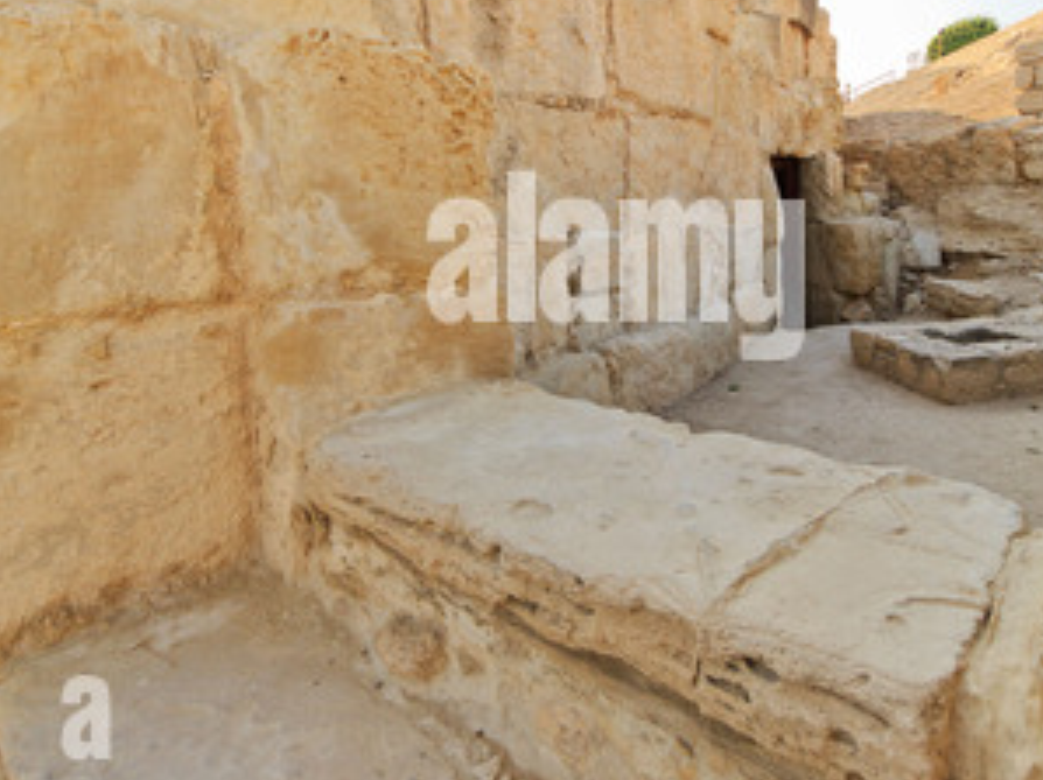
Query: camera to the spot at (523, 68) distance pls
Tell me briefly.
Result: Somewhere near 3.53 m.
Query: which of the spot at (558, 641) and the spot at (376, 369) does the camera see from farther away
Answer in a sentence.
Result: The spot at (376, 369) lies farther out.
Query: depth from camera for the large stone block at pixel (677, 575)
Answer in a sentence.
Result: I'd estimate 1.74 m.
Query: What's the depth of the spot at (428, 211) in this frame? Answer in a sentence.
Result: It's about 2.50 m away.
Query: Work out how far the spot at (428, 211) is from the large stone block at pixel (677, 575). Answer in a sentence.
Result: It's about 1.26 m.
Query: How much distance lies between the spot at (376, 369) and the spot at (523, 68), point to point? Answer in a sentence.
Result: They're about 1.59 m apart.
